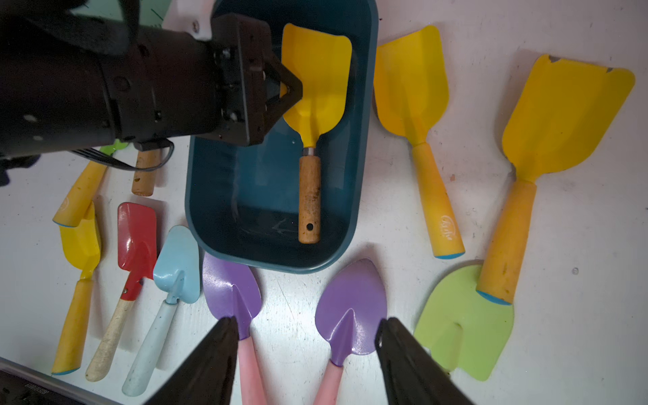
<question>is the yellow shovel down or up from the storage box at (224, 189) in the photo? choose one
A: down
B: up</question>
<answer>B: up</answer>
<question>is the storage box at (224, 189) sitting to the left of the fingers?
A: No
B: Yes</question>
<answer>B: Yes</answer>
